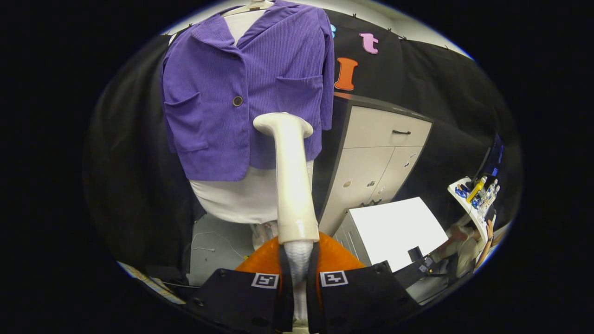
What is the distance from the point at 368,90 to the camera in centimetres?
98.2

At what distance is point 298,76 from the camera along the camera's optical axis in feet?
0.888

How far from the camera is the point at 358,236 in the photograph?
23.92 inches

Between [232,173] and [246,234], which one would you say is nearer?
[232,173]

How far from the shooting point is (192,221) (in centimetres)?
101.3

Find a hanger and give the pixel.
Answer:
(253, 6)

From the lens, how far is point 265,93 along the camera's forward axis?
27.3 centimetres

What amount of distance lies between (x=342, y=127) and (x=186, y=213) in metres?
1.305

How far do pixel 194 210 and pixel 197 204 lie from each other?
77 mm

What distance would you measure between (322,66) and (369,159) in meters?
0.406

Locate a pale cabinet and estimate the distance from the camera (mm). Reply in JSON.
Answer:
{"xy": [380, 153], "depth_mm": 528}

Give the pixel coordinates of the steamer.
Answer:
(291,176)

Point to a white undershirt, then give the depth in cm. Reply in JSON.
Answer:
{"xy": [241, 196], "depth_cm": 39.8}

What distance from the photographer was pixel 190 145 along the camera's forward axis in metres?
0.279

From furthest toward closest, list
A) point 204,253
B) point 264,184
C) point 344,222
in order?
point 204,253
point 344,222
point 264,184

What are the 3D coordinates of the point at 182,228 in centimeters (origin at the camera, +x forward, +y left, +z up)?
(85.7, 95.5, -51.0)

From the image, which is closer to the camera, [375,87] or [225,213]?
[225,213]

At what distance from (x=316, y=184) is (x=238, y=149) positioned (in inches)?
16.12

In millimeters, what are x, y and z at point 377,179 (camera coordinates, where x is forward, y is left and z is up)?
(651, -356, -33)

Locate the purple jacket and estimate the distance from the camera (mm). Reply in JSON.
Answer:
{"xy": [245, 88], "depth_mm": 244}

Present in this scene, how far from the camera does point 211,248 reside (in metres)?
0.954

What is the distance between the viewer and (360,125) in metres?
0.409

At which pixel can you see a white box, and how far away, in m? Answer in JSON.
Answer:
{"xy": [394, 227], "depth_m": 0.616}
